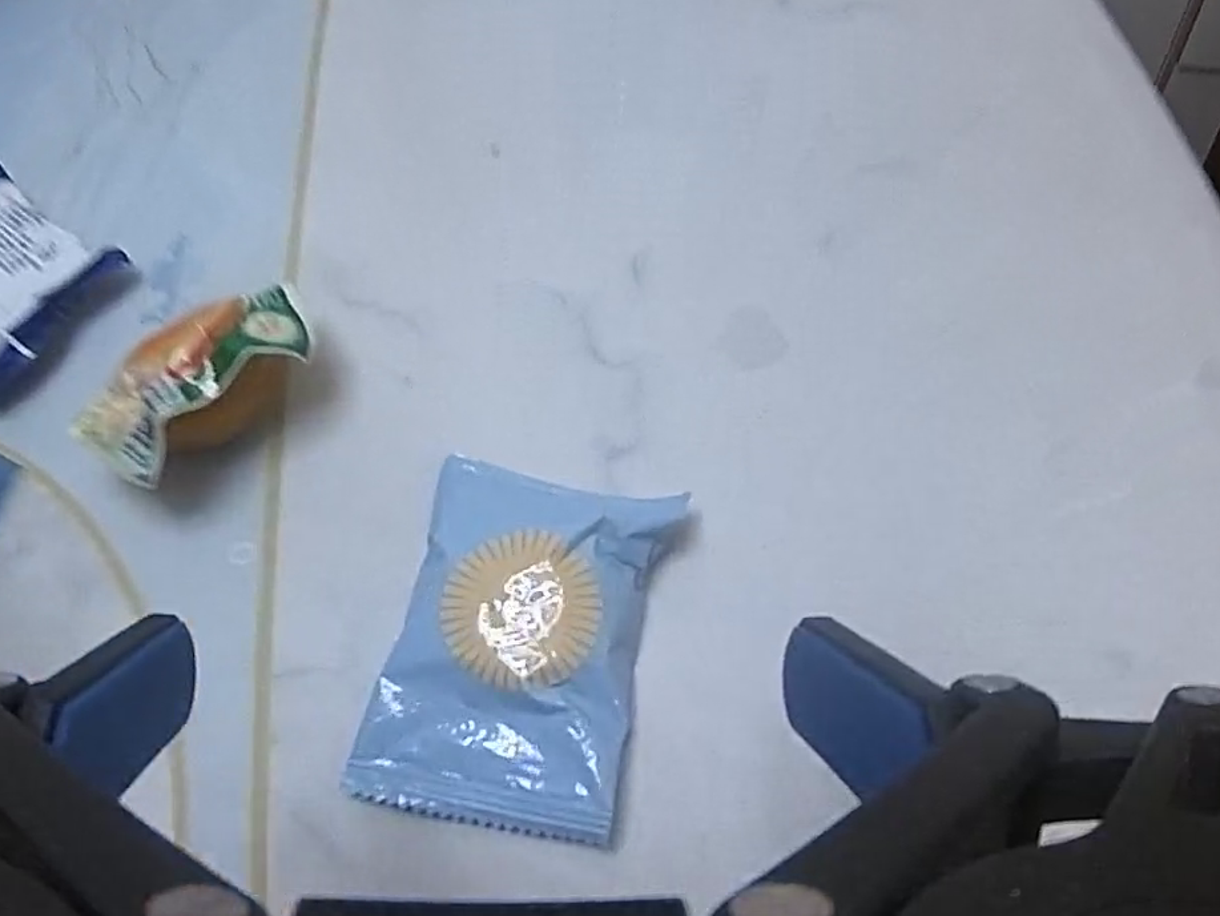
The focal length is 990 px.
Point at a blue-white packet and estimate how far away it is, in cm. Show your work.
Position in the image: (496, 718)
Edge pixels: (473, 821), (553, 485)
Size in the image = sqrt((553 - 473)**2 + (821 - 485)**2) = 345 px
Real size ~ 7.9 cm
Distance from the camera = focal length * real size / size in the image = 990 * 7.9 / 345 = 22.7 cm
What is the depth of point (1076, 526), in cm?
22.2
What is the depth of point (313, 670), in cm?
22.9
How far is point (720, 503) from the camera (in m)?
0.239
